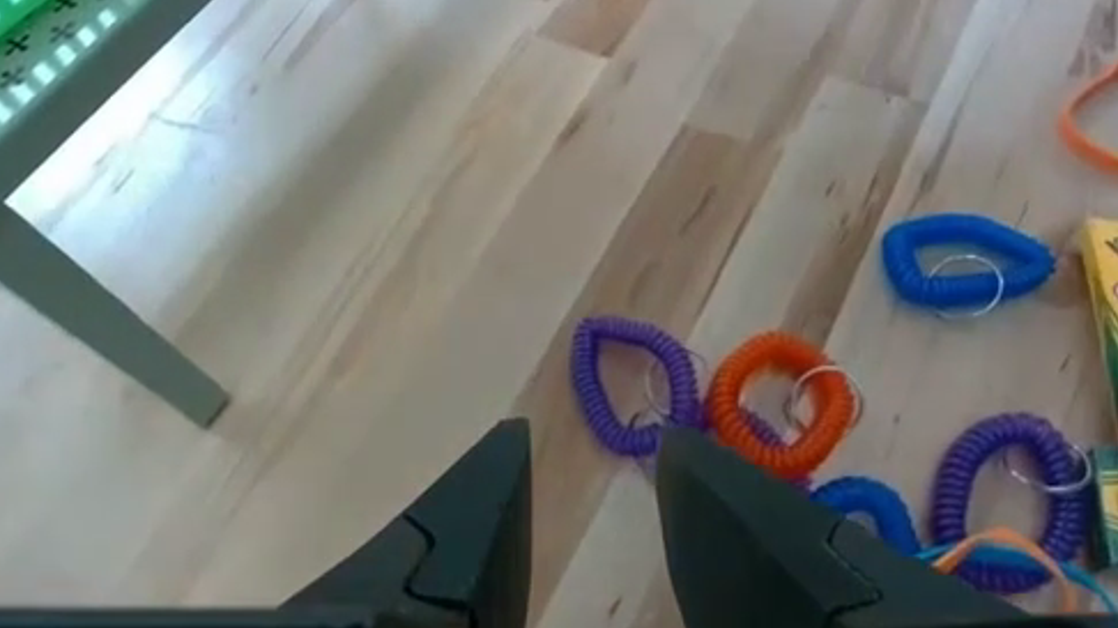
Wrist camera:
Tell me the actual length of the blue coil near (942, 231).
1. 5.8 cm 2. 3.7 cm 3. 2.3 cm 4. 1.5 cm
1. 5.8 cm
